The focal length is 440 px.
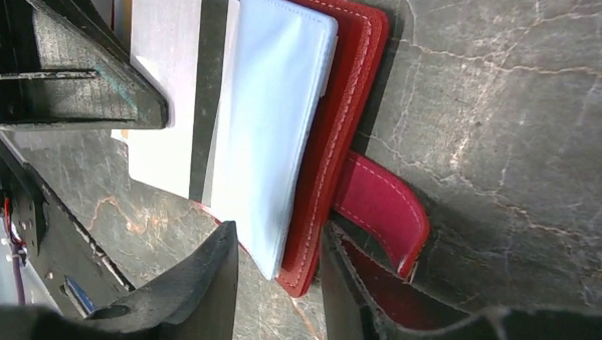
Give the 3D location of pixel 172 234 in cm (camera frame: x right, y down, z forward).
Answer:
(-7.0, 3.5, 23.2)

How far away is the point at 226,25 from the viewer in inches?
6.22

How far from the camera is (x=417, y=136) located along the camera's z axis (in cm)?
12.5

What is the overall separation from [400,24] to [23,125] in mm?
164

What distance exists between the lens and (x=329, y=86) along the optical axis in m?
0.133

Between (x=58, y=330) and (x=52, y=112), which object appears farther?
(x=52, y=112)

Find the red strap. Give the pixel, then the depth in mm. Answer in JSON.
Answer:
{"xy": [382, 214], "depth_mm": 132}

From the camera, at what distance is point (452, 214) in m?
0.121

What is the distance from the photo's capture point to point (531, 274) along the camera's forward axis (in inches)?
4.32

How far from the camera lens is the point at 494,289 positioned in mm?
117

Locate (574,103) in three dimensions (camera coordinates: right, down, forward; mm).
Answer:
(60, -15, 98)

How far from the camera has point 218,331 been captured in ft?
0.300

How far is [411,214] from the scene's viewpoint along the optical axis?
12.5cm

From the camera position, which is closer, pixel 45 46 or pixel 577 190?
pixel 577 190

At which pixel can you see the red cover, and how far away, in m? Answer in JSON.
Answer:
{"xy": [357, 48], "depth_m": 0.125}

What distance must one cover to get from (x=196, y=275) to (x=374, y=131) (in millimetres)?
70

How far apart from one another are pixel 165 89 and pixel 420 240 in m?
0.123

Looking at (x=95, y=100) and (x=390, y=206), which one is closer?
(x=390, y=206)

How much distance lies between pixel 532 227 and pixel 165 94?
0.478 ft
